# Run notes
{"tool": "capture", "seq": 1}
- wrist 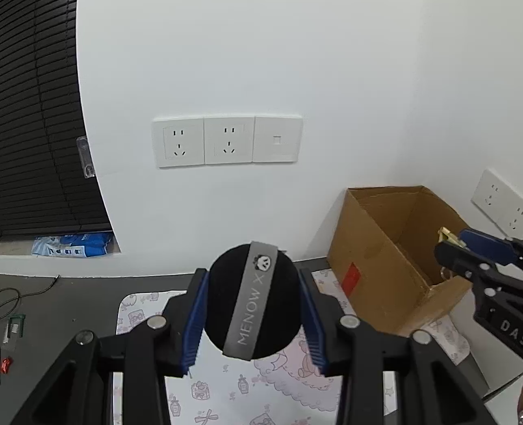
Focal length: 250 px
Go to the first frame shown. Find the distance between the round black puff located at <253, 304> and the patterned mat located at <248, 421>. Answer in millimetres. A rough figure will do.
382 mm
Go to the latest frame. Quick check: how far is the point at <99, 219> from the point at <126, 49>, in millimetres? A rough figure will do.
365 mm
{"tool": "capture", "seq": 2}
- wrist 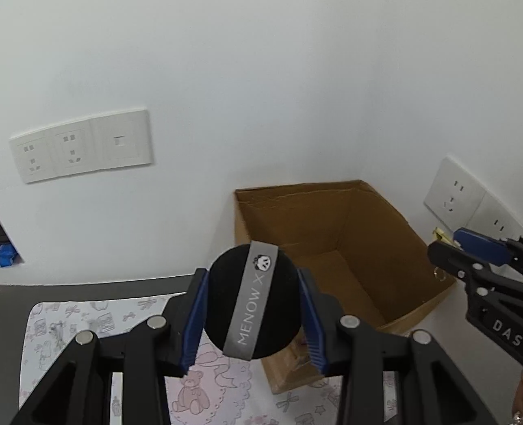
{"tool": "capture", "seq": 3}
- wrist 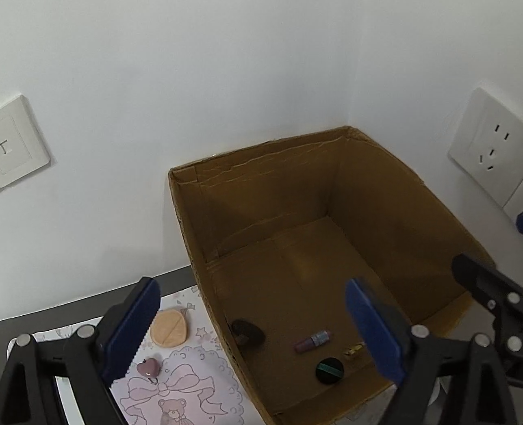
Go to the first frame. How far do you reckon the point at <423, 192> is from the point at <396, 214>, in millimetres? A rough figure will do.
99 mm
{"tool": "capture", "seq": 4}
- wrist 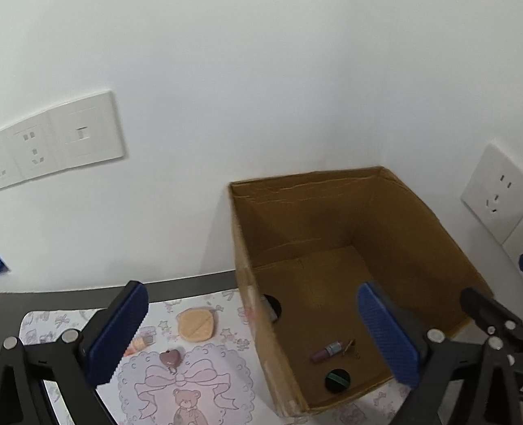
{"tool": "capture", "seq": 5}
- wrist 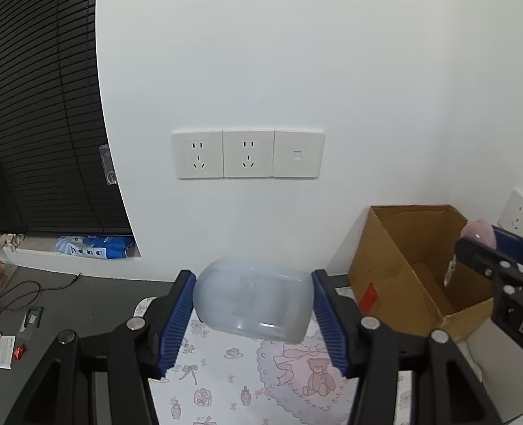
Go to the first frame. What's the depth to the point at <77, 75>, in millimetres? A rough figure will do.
291 mm
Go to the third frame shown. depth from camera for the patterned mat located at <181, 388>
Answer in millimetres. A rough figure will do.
291 mm
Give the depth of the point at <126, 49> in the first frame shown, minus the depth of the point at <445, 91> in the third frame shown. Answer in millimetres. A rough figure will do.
90 mm
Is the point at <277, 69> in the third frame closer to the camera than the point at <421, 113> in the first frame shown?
yes
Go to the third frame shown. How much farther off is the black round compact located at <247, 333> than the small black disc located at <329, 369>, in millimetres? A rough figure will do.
51 mm
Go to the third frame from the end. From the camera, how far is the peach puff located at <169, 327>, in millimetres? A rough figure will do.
343 mm
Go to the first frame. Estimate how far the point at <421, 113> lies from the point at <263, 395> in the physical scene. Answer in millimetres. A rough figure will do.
664 mm
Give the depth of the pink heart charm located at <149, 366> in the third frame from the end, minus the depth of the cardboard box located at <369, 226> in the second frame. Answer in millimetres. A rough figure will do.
-186 mm
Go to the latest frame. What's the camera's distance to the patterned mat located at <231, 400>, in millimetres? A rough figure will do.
353 mm
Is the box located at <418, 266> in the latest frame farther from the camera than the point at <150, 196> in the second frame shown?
yes
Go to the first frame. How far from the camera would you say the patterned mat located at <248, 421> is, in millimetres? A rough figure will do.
315 mm
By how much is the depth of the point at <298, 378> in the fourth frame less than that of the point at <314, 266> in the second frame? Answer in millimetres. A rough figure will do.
237 mm
